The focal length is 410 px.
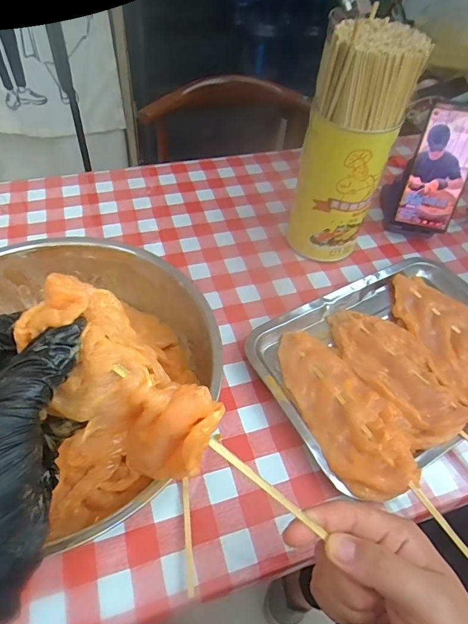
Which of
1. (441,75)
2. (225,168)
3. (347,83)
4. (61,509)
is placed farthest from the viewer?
(441,75)

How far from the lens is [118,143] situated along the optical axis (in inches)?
48.91

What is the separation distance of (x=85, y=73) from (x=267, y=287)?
95.3 centimetres

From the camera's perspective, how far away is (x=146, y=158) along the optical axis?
134.1 cm

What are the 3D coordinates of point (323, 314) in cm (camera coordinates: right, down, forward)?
(10.5, 0.3, 48.0)

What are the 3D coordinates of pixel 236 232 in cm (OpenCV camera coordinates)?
(0.3, -11.4, 58.2)

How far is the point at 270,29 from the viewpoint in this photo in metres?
1.408

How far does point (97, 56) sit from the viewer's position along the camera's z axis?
107.9 cm

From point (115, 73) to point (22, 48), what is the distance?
22.7 cm

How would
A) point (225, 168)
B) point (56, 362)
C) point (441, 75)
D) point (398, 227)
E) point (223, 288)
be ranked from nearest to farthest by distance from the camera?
point (56, 362)
point (223, 288)
point (398, 227)
point (225, 168)
point (441, 75)

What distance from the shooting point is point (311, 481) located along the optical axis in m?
0.367

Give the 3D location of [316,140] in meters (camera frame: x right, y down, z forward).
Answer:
(0.092, -0.191, 0.454)

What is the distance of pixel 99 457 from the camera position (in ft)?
1.050

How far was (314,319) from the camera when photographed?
1.556ft

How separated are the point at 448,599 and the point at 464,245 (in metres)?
0.461

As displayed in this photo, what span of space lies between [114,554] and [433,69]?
115.4cm

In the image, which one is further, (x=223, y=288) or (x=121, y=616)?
(x=223, y=288)

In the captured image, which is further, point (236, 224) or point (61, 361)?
point (236, 224)

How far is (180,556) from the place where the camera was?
0.324 m

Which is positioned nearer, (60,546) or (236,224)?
(60,546)

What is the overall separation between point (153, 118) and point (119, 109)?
369 millimetres

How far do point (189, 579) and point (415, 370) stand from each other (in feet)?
0.938

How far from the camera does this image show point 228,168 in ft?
2.225
